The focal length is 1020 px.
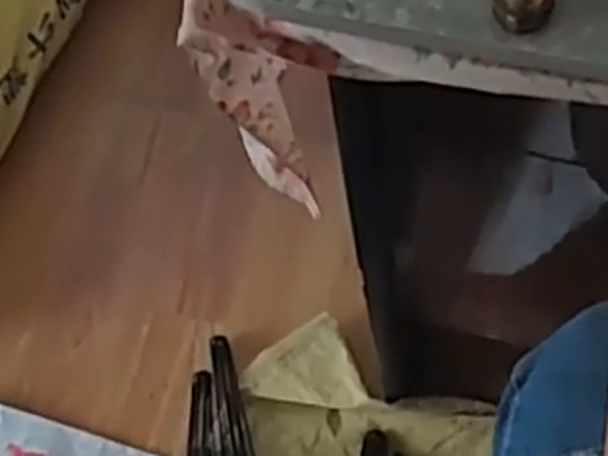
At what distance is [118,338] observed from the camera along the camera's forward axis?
1.174 m

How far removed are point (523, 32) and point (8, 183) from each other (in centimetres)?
100.7

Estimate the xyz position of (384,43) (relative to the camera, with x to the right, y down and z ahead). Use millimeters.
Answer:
(29, -67, 366)

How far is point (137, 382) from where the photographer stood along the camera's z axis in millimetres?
1144

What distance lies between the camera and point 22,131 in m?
1.262

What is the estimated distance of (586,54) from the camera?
34.1cm

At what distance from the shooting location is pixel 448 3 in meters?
0.355

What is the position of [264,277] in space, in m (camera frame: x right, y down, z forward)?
(-0.042, 0.055, 1.163)

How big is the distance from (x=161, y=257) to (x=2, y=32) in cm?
31.2

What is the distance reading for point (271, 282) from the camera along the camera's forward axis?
115.9 centimetres

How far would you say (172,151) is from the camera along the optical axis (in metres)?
1.227

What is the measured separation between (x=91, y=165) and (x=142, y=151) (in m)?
0.064

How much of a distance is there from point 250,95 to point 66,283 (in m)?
0.805

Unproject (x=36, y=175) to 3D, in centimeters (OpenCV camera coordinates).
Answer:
(-31.7, -6.4, 126.2)

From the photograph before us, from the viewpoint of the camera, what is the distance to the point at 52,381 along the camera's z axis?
1.158 meters

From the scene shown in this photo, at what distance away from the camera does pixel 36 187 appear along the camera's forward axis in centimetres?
125.9
